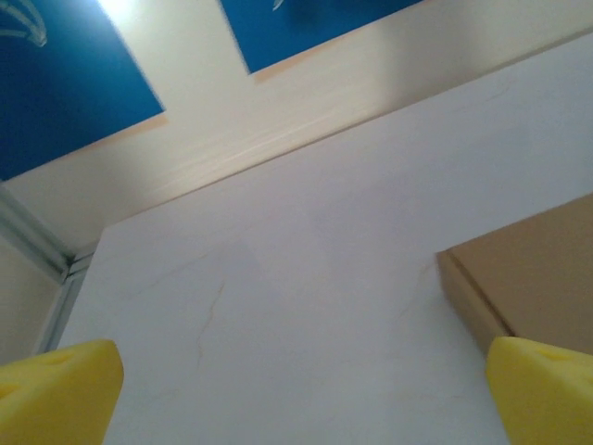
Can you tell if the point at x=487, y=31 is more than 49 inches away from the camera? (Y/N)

N

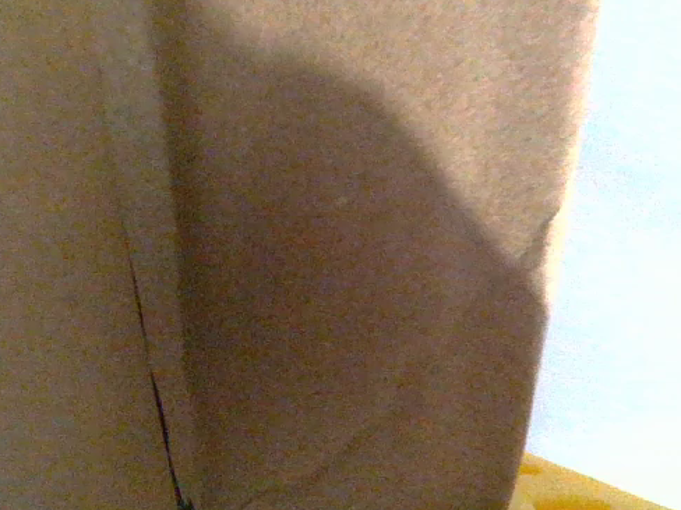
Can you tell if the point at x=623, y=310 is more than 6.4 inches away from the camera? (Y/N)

Y

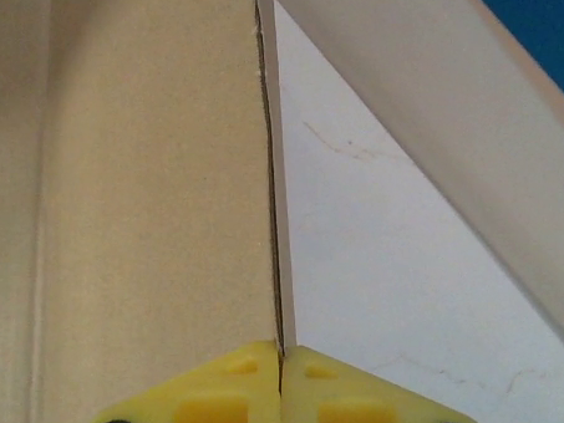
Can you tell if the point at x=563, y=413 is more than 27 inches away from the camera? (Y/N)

N

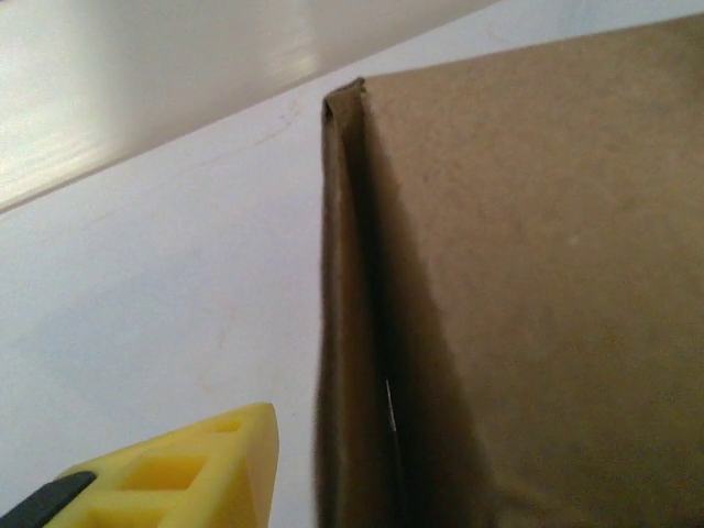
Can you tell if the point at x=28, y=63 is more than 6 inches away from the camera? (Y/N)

Y

